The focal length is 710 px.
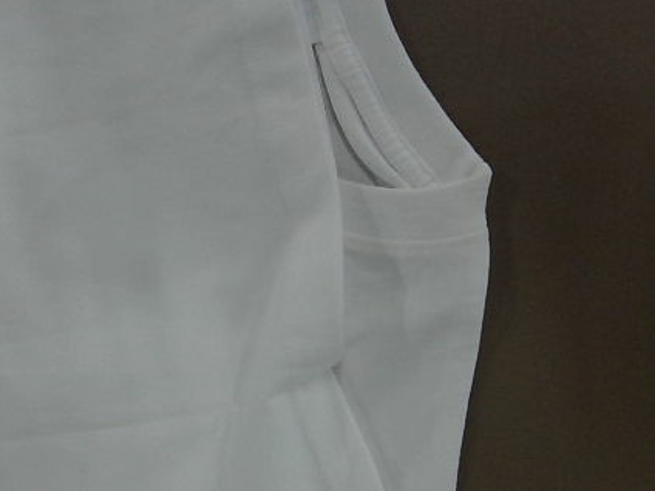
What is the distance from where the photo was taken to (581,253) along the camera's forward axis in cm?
27.0

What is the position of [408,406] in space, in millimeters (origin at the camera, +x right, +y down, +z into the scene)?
(32, 63, 280)

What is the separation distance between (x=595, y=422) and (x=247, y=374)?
13.6 centimetres

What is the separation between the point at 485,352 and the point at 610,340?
47 millimetres

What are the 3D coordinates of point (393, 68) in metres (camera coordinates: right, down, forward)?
(0.025, -0.068, 0.275)

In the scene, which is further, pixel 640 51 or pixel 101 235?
pixel 101 235

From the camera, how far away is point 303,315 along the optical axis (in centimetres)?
28.2

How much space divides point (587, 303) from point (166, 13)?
0.199 m

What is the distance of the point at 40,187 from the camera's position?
11.57 inches

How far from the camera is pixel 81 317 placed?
0.966 feet

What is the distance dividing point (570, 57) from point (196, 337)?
0.180m

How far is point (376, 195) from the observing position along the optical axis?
0.275 m

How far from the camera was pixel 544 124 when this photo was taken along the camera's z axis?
269mm

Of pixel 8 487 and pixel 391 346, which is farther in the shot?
pixel 8 487

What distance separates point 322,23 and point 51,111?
11.6cm

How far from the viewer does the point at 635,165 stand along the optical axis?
0.873 ft

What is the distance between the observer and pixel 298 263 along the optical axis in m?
0.280

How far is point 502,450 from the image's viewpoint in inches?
10.88

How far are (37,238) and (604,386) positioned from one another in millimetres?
233

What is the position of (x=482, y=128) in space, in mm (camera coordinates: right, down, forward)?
(59, -44, 272)
